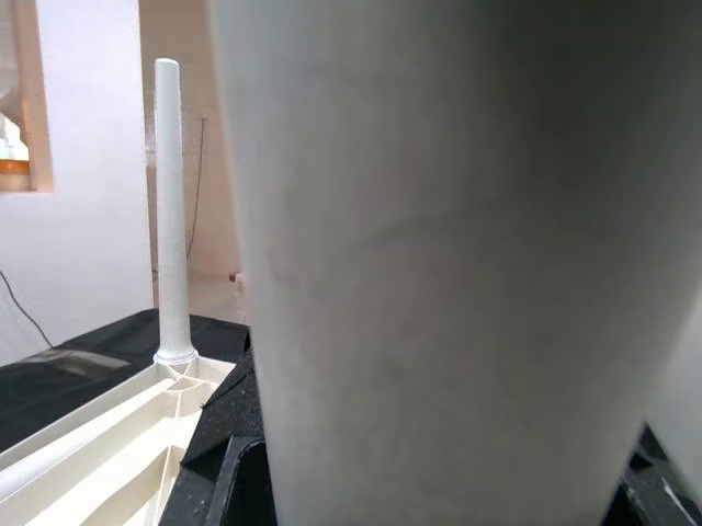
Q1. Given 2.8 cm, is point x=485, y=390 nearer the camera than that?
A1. No.

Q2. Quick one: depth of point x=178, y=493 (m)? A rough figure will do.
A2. 0.06 m.

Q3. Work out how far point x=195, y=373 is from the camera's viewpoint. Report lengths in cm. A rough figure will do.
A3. 55 cm.

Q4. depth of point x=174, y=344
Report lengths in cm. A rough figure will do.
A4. 57 cm.

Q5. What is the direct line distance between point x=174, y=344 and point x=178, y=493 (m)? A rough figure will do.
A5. 0.55 m.

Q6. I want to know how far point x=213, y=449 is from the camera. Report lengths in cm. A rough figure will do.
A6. 7 cm.

